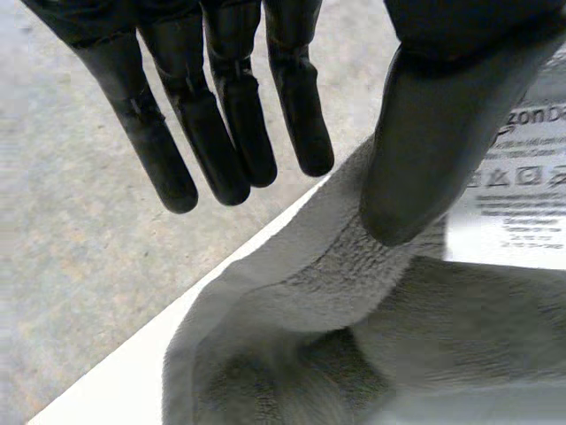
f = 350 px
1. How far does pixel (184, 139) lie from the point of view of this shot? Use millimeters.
Approx. 640 mm.
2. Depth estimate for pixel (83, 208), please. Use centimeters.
Approx. 57.3 cm.
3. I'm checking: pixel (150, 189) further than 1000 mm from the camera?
No.
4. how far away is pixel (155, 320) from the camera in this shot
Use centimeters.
Approx. 61.4 cm.
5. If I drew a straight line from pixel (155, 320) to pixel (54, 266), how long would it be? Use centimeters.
Approx. 18.6 cm.
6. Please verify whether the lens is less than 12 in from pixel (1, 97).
No.
